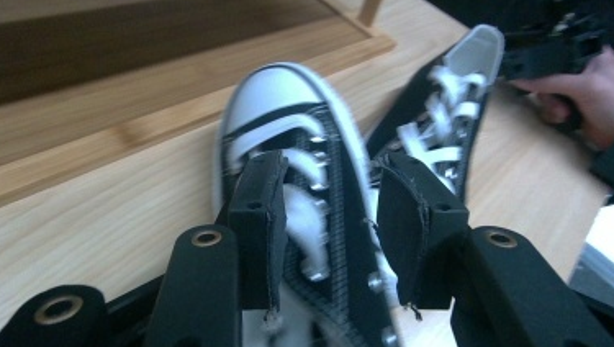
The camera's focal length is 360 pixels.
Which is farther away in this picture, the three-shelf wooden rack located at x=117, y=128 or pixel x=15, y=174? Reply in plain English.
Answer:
Checking the three-shelf wooden rack located at x=117, y=128 against pixel x=15, y=174, the farther from the camera turns out to be the three-shelf wooden rack located at x=117, y=128.
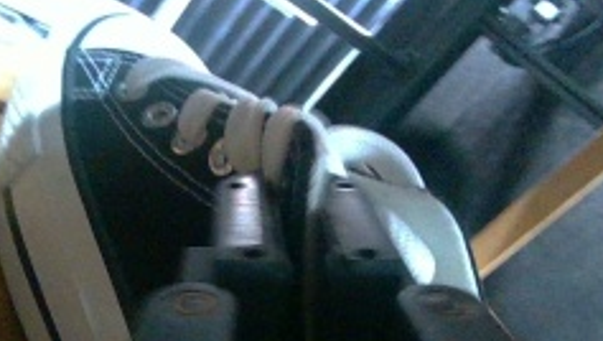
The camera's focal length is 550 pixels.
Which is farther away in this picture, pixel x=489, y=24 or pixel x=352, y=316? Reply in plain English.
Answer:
Checking pixel x=489, y=24 against pixel x=352, y=316, the farther from the camera turns out to be pixel x=489, y=24.
